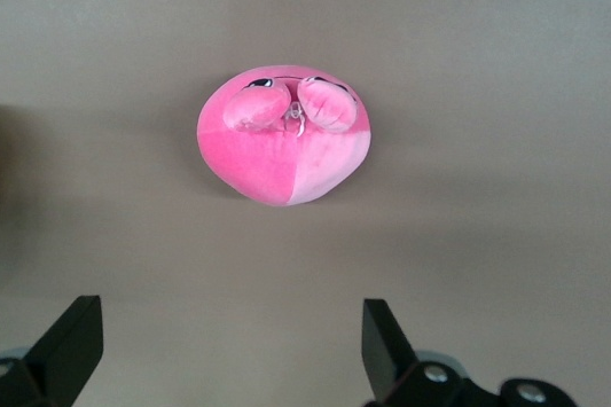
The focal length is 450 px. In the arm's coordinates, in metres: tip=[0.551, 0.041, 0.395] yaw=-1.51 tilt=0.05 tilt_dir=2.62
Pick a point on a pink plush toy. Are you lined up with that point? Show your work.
Pink plush toy: pixel (282, 130)
Spot straight below the gripper: (260, 168)
Gap right in the picture ≈ 0.020 m
Gap up in the picture ≈ 0.039 m
Picture right, in the arm's axes = (cos(yaw), sin(yaw)) = (cos(-1.51), sin(-1.51)) = (0.061, -0.998)
Picture up, in the arm's axes = (-sin(yaw), cos(yaw)) = (0.998, 0.061)
Move = gap right × picture right + gap up × picture up = 0.020 × (0.061, -0.998) + 0.039 × (0.998, 0.061) = (0.040, -0.018) m
Target = tip + move = (0.551, 0.041) + (0.040, -0.018) = (0.591, 0.023) m
Length of the move = √(0.040² + (-0.018)²) = 0.044 m
Lined up (within 0.02 m)? 0.044 ≥ 0.02, so no
